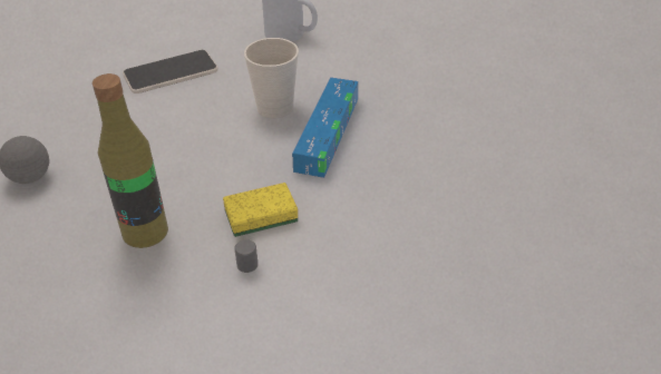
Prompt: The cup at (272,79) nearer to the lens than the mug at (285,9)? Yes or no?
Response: Yes.

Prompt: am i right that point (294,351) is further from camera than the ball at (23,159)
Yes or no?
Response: No.

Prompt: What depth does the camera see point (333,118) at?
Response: It's about 103.1 centimetres away.

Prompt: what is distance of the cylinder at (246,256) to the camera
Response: I'd estimate 83.5 centimetres.

